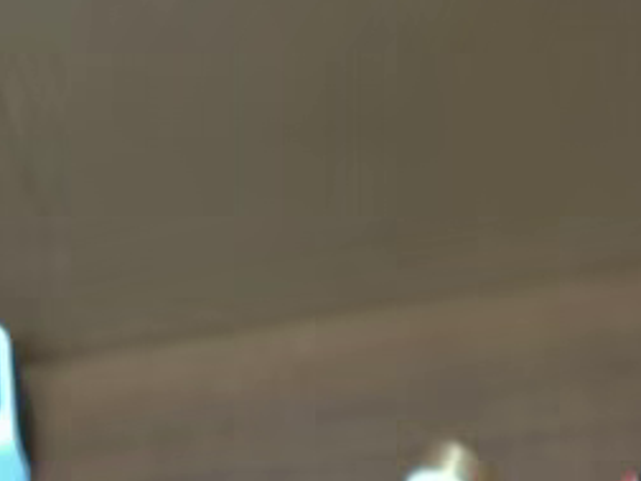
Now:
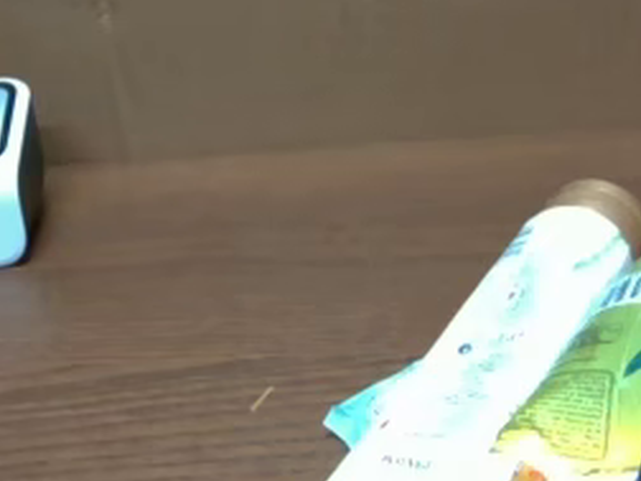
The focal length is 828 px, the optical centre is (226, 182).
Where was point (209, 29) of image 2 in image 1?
[146, 256]
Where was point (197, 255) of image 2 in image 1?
[164, 471]
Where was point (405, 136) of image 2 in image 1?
[313, 315]
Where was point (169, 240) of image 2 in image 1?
[139, 454]
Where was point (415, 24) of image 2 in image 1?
[313, 238]
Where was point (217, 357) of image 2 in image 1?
out of view
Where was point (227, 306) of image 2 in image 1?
out of view
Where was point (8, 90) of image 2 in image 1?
out of view
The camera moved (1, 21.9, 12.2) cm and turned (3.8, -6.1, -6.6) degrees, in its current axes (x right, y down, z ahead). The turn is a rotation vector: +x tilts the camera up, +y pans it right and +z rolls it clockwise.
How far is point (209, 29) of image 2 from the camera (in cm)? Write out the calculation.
In image 1: (146, 256)
Lens distortion: small
Without the rotation = (146, 256) rotated by (-3.8, 6.1, 6.6) degrees = (223, 306)
Parallax in y = 306 - 29 = 277 px
Pixels from centre = 306 - 182 = 124 px
Depth = (focal length * move down - pixels from centre * move ahead) / parallax = (828 * 21.9 - 124 * 12.2) / 277 = (18133.2 - 1512.8) / 277 = 16620.4 / 277 = 60.0 cm
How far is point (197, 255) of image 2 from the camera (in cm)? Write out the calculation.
In image 1: (164, 471)
Lens distortion: small
Without the rotation = (164, 471) rotated by (-3.8, 6.1, 6.6) degrees = (215, 528)
Parallax in y = 528 - 255 = 273 px
Pixels from centre = 528 - 182 = 346 px
Depth = (focal length * move down - pixels from centre * move ahead) / parallax = (828 * 21.9 - 346 * 12.2) / 273 = (18133.2 - 4221.2) / 273 = 13912 / 273 = 51.0 cm
